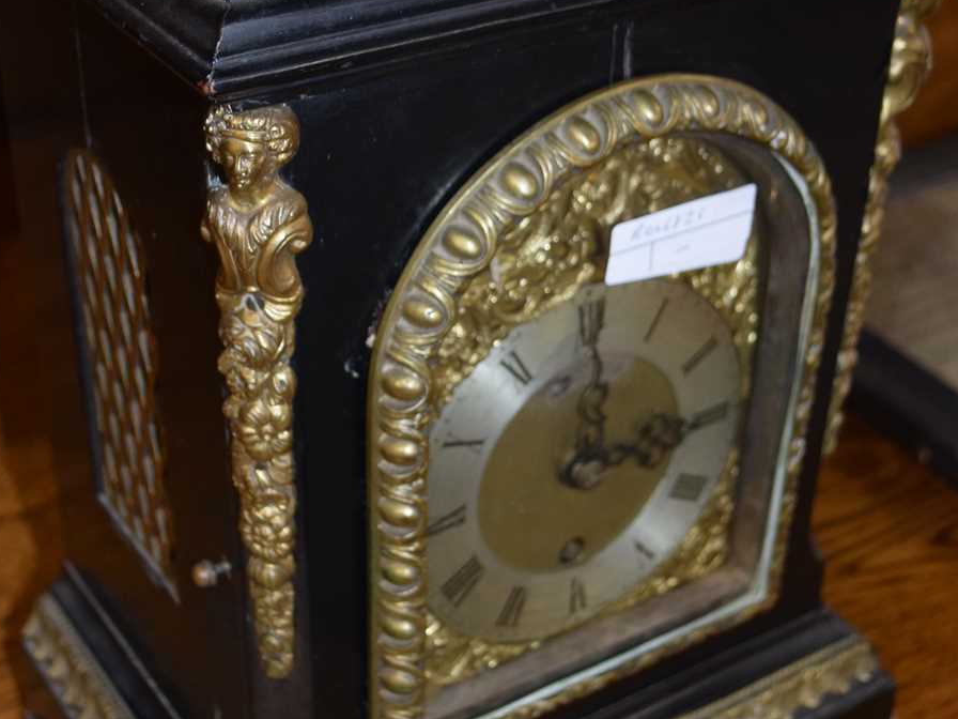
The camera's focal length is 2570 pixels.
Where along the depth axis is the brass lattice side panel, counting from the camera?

87.3 centimetres

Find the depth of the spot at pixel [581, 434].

85.1 centimetres

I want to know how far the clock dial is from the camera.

85.4 centimetres

